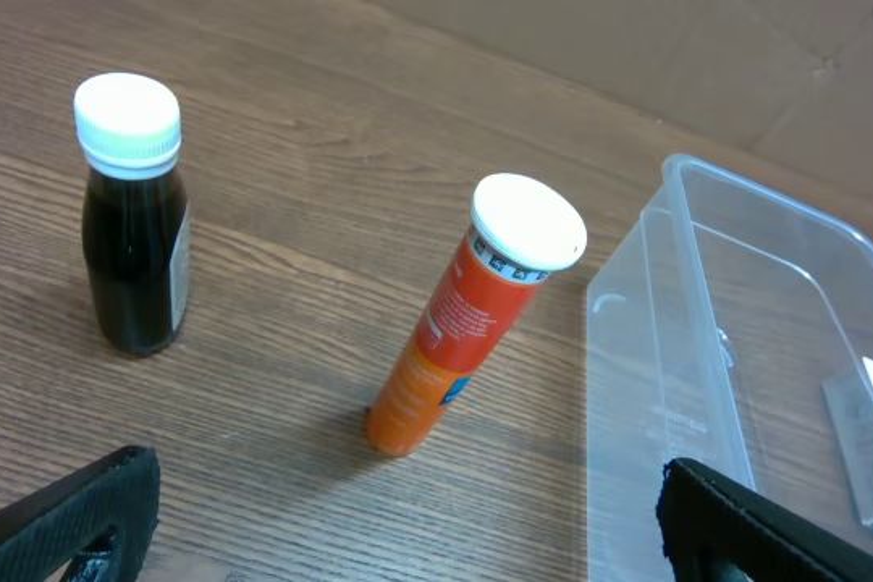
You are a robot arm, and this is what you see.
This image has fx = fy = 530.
1. From the tips of the fingers, how far is it to the bottle at (126, 105)?
A) 12 inches
B) 5 inches
C) 54 inches
D) 25 inches
B) 5 inches
2. If the gripper were to line up with the container at (749, 301), would it shift left or right?
A) left
B) right
B) right
3. camera to the container at (749, 301) distance pls
A) 8 inches
B) 14 inches
C) 25 inches
D) 44 inches
B) 14 inches
